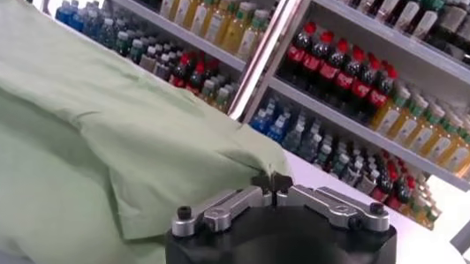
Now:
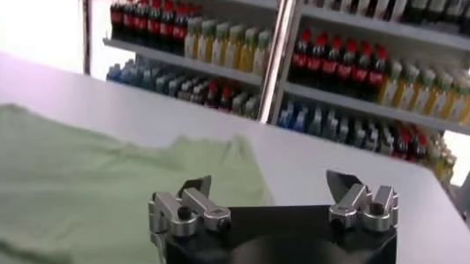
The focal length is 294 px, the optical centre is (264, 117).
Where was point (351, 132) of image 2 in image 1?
[333, 153]
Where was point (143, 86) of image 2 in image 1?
[100, 35]
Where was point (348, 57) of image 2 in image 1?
[352, 67]
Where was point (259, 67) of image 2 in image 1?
[246, 50]
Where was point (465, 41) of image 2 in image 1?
out of view
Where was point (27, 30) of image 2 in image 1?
out of view
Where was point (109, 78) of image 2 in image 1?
[58, 14]
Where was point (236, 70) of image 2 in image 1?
[218, 46]
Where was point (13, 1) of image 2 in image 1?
out of view
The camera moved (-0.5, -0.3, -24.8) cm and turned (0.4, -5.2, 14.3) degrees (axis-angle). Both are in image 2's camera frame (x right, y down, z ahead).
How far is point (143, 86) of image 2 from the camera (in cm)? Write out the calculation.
In image 1: (100, 35)
Lens distortion: small
With the camera's turn undone = (100, 35) rotated by (-0.4, 5.2, -14.3) degrees = (119, 79)
Disparity in x = 119 - 143 = -24 px
Pixels from centre = 119 - 264 = -145 px
Depth = (focal length × move right - pixels from centre × move ahead) / disparity = (294 × (-0.5) - (-145) × (-24.8)) / (-24) = (-147 - 3596) / (-24) = -3743 / (-24) = 156.0 cm
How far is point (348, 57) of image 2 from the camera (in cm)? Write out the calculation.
In image 1: (352, 67)
Lens distortion: small
With the camera's turn undone = (352, 67) rotated by (-0.4, 5.2, -14.3) degrees = (366, 44)
Disparity in x = 366 - 348 = 18 px
Pixels from centre = 366 - 264 = 102 px
Depth = (focal length × move right - pixels from centre × move ahead) / disparity = (294 × (-0.5) - 102 × (-24.8)) / 18 = (-147 - (-2529.6)) / 18 = 2382.6 / 18 = 132.4 cm
